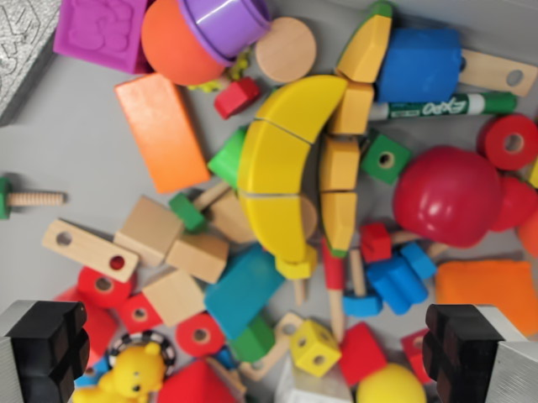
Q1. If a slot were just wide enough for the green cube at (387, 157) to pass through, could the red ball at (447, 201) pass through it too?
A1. no

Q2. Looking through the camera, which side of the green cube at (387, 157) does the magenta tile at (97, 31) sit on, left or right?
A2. left

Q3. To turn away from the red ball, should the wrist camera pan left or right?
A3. left

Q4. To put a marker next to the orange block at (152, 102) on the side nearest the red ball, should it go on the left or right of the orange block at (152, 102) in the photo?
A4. right

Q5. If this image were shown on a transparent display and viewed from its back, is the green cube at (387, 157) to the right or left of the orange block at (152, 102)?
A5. left

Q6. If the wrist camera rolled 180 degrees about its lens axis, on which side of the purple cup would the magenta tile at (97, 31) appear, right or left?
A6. right

